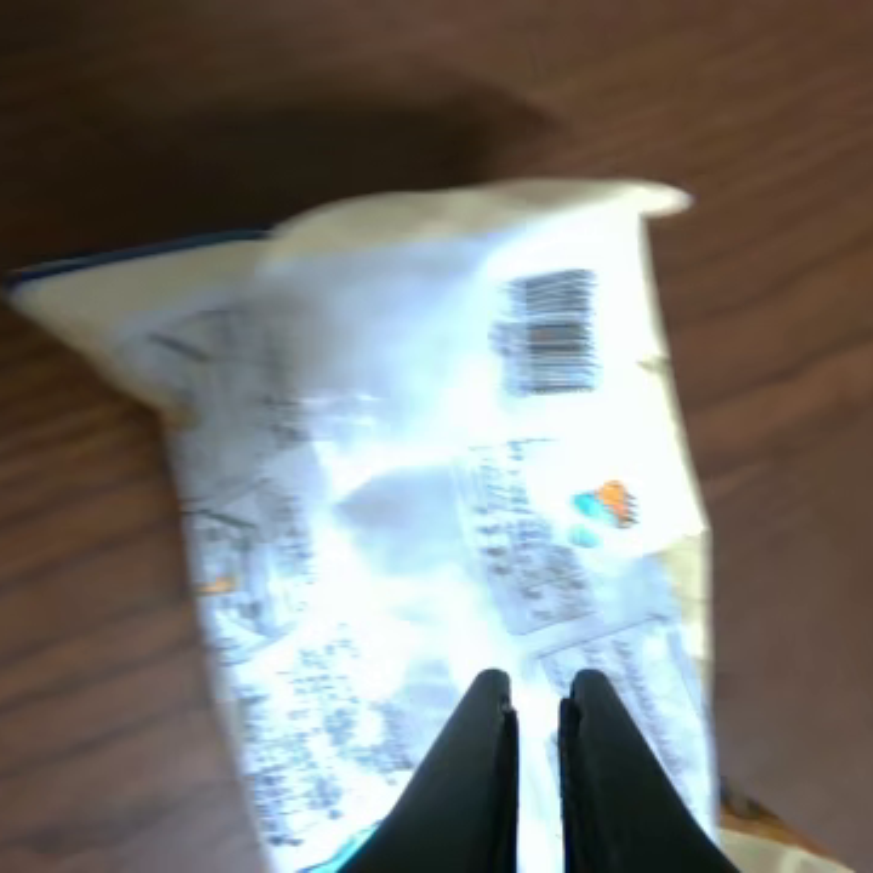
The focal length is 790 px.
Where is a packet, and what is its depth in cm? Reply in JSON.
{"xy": [394, 360], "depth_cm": 14.7}
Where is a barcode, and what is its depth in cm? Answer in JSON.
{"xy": [551, 355], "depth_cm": 15.6}
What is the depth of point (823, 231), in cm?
24.9
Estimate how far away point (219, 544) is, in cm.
14.2
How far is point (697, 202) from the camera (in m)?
0.233
